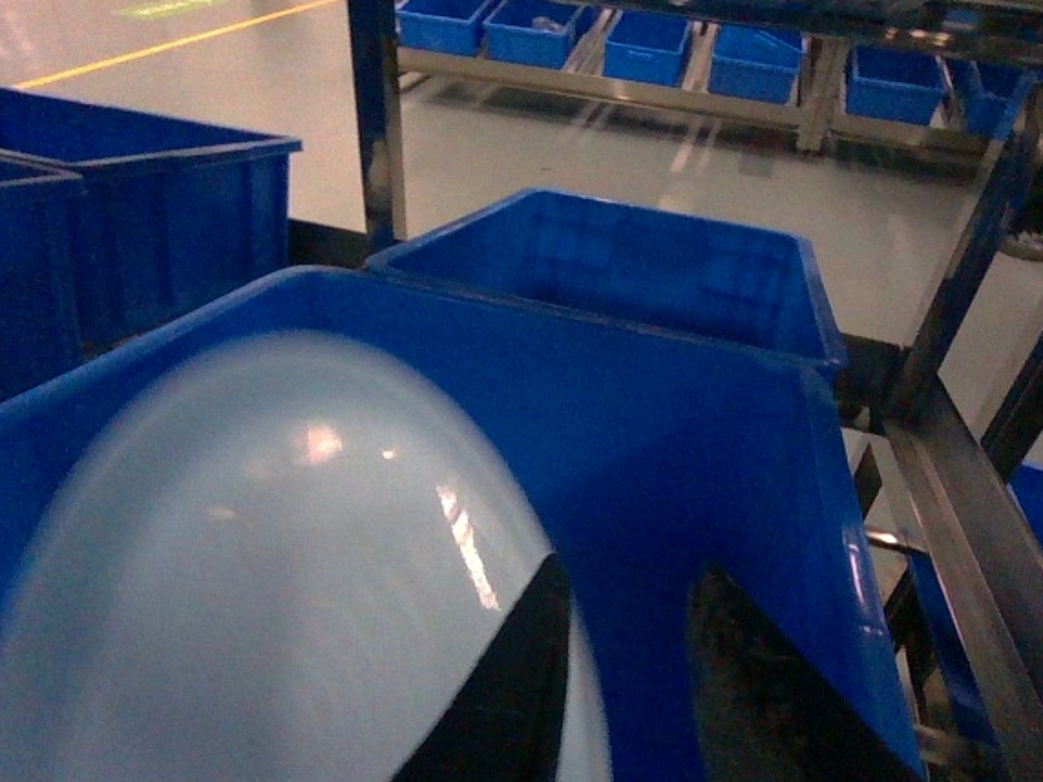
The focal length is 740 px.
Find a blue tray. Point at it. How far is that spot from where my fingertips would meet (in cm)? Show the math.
Where the fingertips would meet: pixel (621, 579), depth: about 10.1 cm
Blue tray: pixel (684, 273), depth: about 86.2 cm
Forward = object depth - fingertip depth = 86.2 - 10.1 = 76.1 cm
Right of the fingertips: about 14.1 cm
Down from the fingertips: about -18.8 cm
Straight-line distance = sqrt(forward^2 + right^2 + down^2) = sqrt(76.1^2 + 14.1^2 + (-18.8)^2) = 79.6 cm
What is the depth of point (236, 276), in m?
0.90
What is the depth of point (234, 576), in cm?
17.5
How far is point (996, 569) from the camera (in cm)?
57.1
